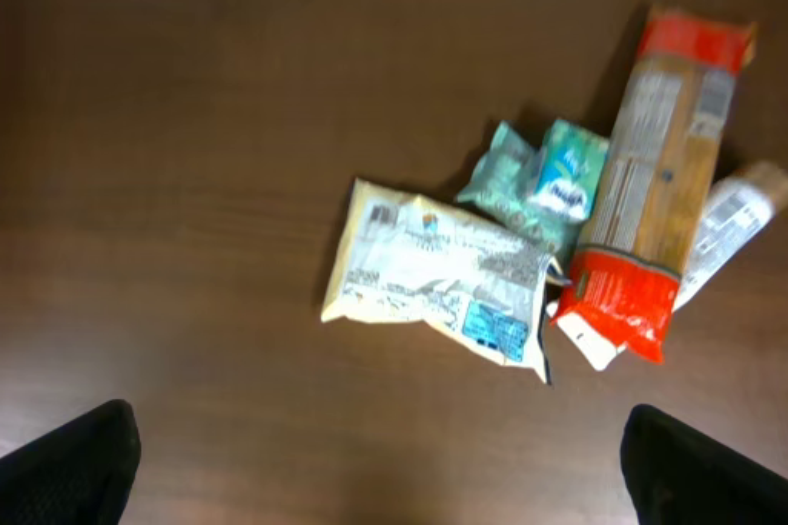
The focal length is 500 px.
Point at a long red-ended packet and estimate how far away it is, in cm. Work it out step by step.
Pixel: (667, 155)
Endpoints: (596, 368), (700, 19)
Apparent size = sqrt((700 - 596)^2 + (368 - 19)^2) = 364 px
True size ≈ 31.7 cm
Distance = focal length * true size / apparent size = 500 * 31.7 / 364 = 43.5 cm
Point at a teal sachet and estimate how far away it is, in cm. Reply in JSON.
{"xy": [544, 168], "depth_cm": 41.2}
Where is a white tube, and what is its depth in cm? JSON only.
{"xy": [739, 215], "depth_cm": 39.7}
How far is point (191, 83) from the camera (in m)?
0.529
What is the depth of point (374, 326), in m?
0.474
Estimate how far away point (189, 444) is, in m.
0.484
